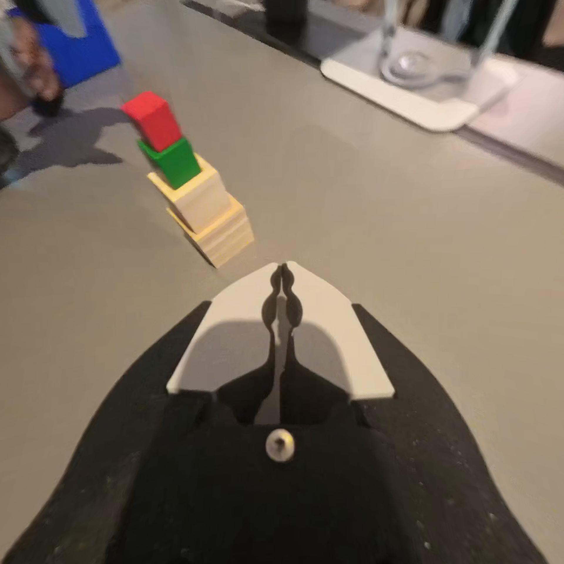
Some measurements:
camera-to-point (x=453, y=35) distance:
1143mm
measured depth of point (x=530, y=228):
223mm
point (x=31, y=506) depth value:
176mm
